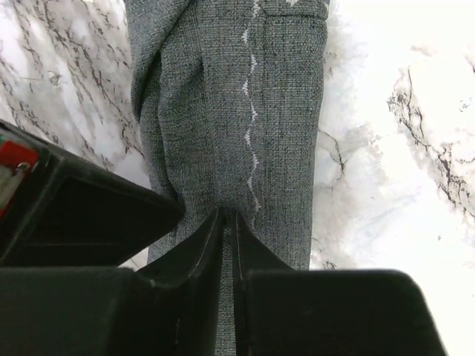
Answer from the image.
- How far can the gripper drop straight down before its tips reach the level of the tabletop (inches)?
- ~0.7 inches
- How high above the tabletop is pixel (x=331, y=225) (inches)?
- ~0.0 inches
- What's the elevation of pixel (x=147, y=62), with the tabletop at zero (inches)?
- ~0.7 inches
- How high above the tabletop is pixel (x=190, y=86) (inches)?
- ~0.7 inches
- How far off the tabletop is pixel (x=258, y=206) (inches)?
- ~0.7 inches
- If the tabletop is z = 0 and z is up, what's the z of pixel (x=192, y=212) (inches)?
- ~0.7 inches
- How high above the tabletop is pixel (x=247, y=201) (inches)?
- ~0.7 inches
